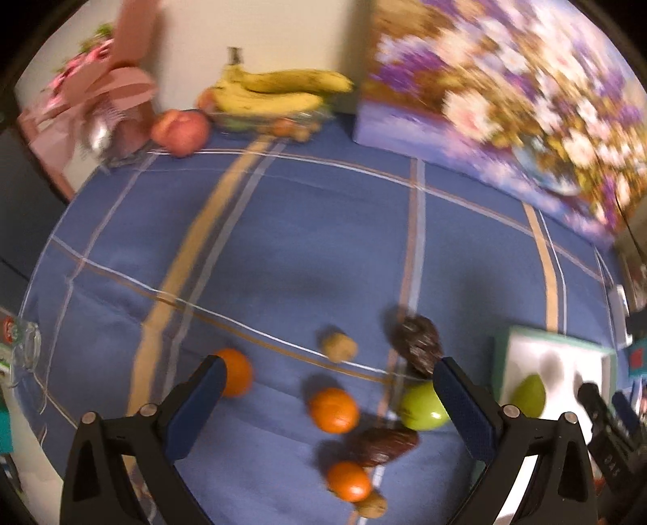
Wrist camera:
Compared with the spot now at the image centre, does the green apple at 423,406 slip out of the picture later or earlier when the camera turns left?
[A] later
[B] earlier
[B]
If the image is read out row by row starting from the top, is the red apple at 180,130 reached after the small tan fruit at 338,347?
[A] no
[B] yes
[A]
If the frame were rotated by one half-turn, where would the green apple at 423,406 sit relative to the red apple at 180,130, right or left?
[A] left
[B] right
[A]
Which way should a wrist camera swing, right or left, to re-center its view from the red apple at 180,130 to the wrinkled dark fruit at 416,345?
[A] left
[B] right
[B]
